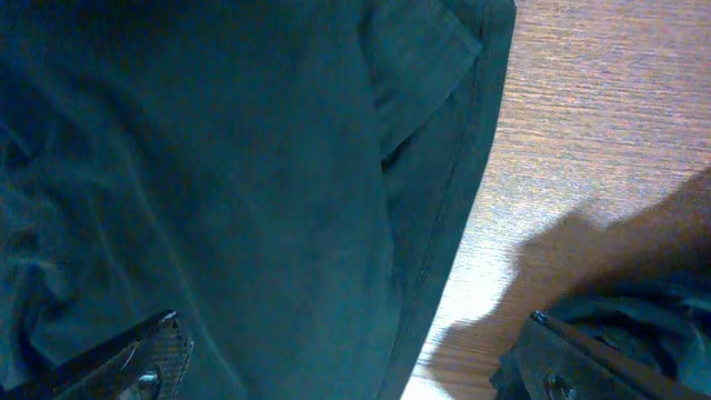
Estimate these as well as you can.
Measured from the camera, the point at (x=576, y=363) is 7.3 centimeters away.
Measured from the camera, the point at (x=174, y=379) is 9.2 centimeters away.
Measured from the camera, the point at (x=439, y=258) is 24.9 centimeters away.
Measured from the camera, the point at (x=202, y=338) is 27.4 centimeters away.
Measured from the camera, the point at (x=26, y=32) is 24.3 centimeters away.
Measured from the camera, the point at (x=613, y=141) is 22.3 centimeters away.
